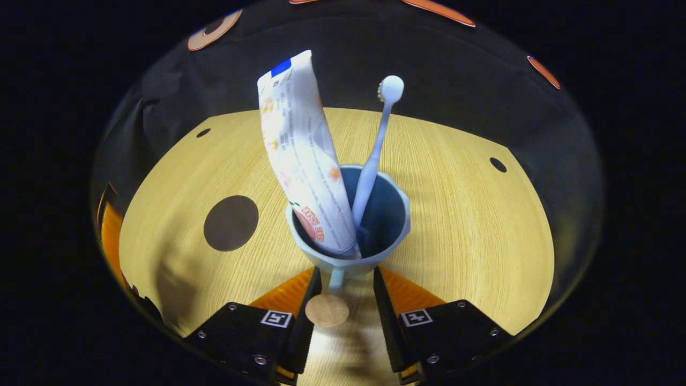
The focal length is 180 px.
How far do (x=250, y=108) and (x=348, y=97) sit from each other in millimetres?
308

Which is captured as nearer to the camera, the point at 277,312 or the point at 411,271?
the point at 277,312

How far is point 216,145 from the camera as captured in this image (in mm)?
309

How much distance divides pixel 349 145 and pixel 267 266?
0.249 meters

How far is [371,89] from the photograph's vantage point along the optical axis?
0.307 m

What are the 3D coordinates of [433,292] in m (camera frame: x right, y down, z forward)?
(0.100, 0.120, 0.145)

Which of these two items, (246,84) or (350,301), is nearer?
(350,301)

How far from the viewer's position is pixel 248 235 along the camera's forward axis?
18.6cm

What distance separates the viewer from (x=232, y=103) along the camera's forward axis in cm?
37.3

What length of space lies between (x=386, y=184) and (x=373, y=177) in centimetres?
1.0

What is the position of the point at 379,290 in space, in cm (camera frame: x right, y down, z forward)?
(2.7, 7.9, 11.0)

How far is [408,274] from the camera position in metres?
0.161

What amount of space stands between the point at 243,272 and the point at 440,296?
23.0cm

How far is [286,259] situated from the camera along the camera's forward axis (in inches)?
6.77

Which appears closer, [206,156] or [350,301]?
[350,301]

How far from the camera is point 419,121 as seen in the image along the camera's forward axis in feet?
1.173

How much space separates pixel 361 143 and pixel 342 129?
0.214 ft

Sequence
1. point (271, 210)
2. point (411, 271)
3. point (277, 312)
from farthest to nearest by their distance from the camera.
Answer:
point (271, 210)
point (411, 271)
point (277, 312)

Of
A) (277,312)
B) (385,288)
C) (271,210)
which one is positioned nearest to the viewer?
(277,312)

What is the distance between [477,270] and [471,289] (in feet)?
0.099

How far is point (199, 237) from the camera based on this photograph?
178 mm

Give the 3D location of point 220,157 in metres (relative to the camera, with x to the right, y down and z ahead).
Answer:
(-0.256, -0.095, 0.279)

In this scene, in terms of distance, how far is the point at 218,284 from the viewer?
142 mm
